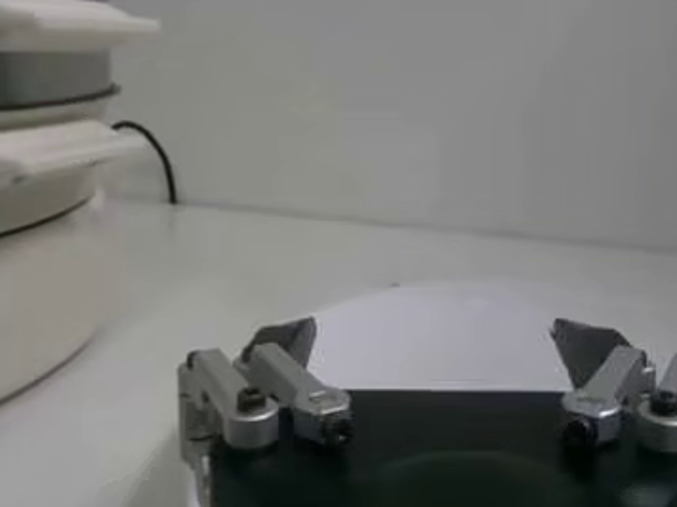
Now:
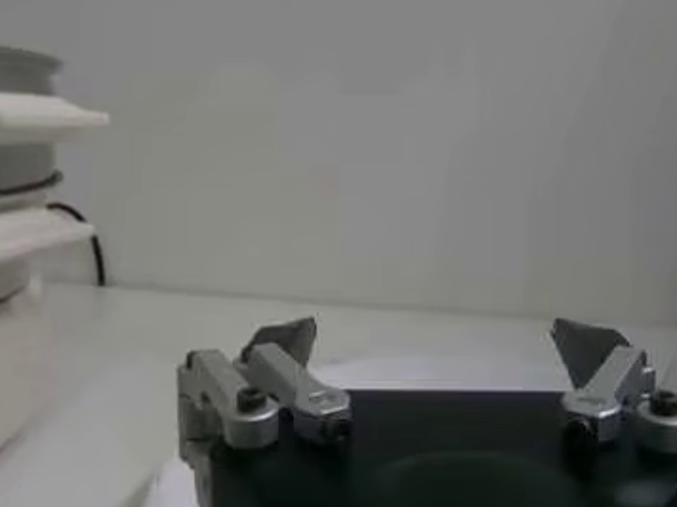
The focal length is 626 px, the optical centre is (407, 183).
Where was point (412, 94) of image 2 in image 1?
[486, 8]
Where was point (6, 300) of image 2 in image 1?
[67, 214]
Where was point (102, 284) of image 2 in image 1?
[171, 202]
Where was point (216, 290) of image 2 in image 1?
[281, 211]
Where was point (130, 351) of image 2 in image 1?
[196, 268]
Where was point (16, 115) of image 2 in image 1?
[60, 18]
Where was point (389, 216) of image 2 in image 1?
[458, 139]
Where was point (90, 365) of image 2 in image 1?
[157, 280]
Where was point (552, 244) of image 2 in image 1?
[632, 173]
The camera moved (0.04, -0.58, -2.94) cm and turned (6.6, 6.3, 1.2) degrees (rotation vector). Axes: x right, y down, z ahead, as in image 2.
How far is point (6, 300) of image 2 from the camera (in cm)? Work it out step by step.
In image 1: (67, 214)
Lens distortion: small
Without the rotation = (67, 214) rotated by (-6.6, -6.3, -1.2) degrees = (-32, 300)
Shift in x = -32 - 6 = -38 px
Pixels from centre = -32 - 407 = -439 px
Depth = (focal length × move right - pixels from centre × move ahead) / shift = (626 × 0.04 - (-439) × (-2.94)) / (-38) = (25.04 - 1290.66) / (-38) = -1265.62 / (-38) = 33.3 cm
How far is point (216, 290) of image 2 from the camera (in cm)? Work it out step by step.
In image 1: (281, 211)
Lens distortion: small
Without the rotation = (281, 211) rotated by (-6.6, -6.3, -1.2) degrees = (207, 289)
Shift in x = 207 - 216 = -9 px, too small to triangulate
Estimated depth ≈ 66.3 cm
